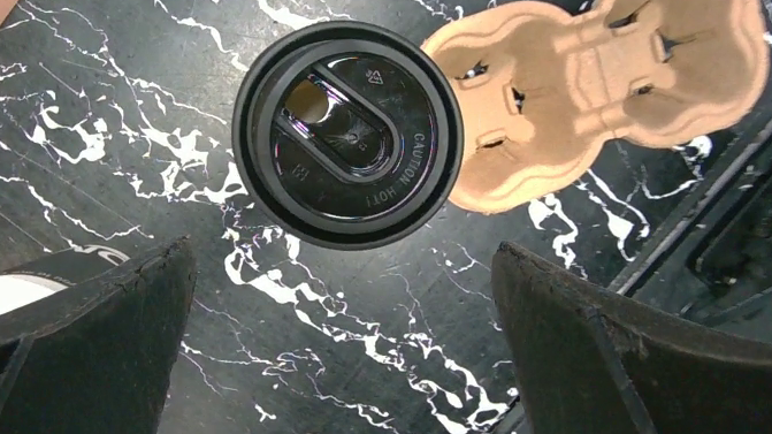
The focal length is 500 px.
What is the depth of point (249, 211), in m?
0.30
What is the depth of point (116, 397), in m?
0.10
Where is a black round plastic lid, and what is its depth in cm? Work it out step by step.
Position in the image: (346, 115)
Edges: (234, 135), (461, 135)
Size in the image = 461 - 234 = 227 px
Physical size ≈ 8.6 cm
Distance from the camera = focal length · physical size / size in the image = 500 · 8.6 / 227 = 18.9 cm
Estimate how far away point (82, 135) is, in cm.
28.2
